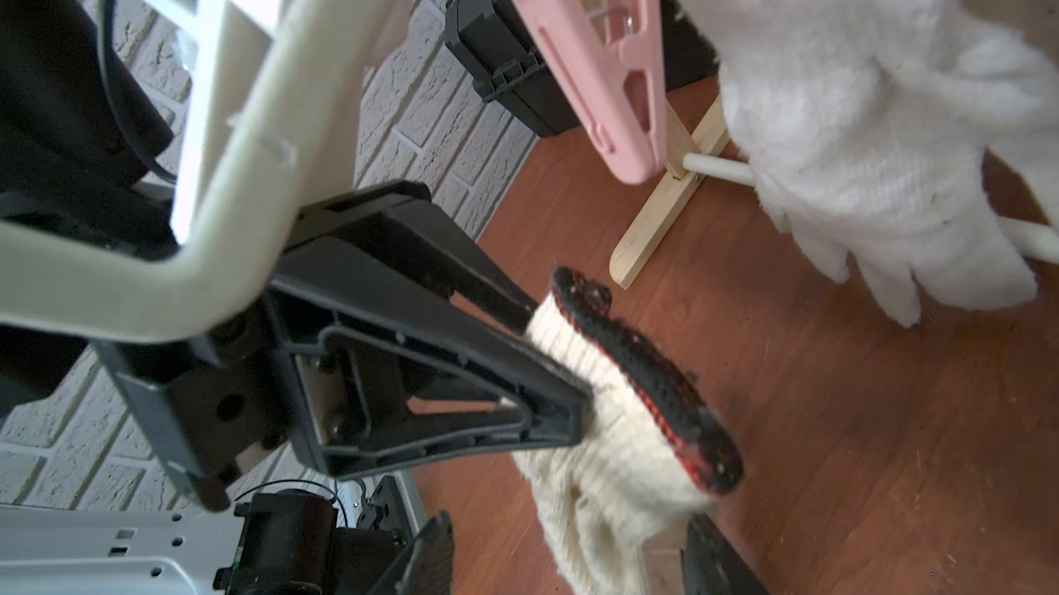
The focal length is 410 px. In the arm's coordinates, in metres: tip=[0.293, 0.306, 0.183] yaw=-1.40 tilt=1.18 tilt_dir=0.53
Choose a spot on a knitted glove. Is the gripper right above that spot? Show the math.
Knitted glove: pixel (604, 484)
Going straight down, the gripper lands at: (795, 573)
Gap right in the image ≈ 0.004 m
Gap up in the image ≈ 0.012 m
Image right, in the arm's axes = (cos(yaw), sin(yaw)) = (cos(-1.40), sin(-1.40)) = (0.170, -0.985)
Image up, in the arm's axes = (-sin(yaw), cos(yaw)) = (0.985, 0.170)
Move = gap right * image right + gap up * image up = 0.004 * (0.170, -0.985) + 0.012 * (0.985, 0.170) = (0.013, -0.002) m
New position = tip + move = (0.293, 0.306) + (0.013, -0.002) = (0.306, 0.304) m
Distance to move = sqrt(0.013^2 + (-0.002)^2) = 0.013 m
Lined up (within 0.02 m)? 0.013 < 0.02, so yes
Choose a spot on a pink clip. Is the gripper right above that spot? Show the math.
Pink clip: pixel (608, 77)
Going straight down, the gripper lands at: (795, 573)
Gap right in the image ≈ 0.041 m (as if seen from straight overhead; perspective puts the point's pixel left of the landing spot)
Gap up in the image ≈ 0.084 m
Image right, in the arm's axes = (cos(yaw), sin(yaw)) = (cos(-1.40), sin(-1.40)) = (0.170, -0.985)
Image up, in the arm's axes = (-sin(yaw), cos(yaw)) = (0.985, 0.170)
Move = gap right * image right + gap up * image up = 0.041 * (0.170, -0.985) + 0.084 * (0.985, 0.170) = (0.090, -0.026) m
New position = tip + move = (0.293, 0.306) + (0.090, -0.026) = (0.383, 0.280) m
Distance to move = sqrt(0.090^2 + (-0.026)^2) = 0.094 m
Lined up (within 0.02 m)? 0.094 >= 0.02, so no
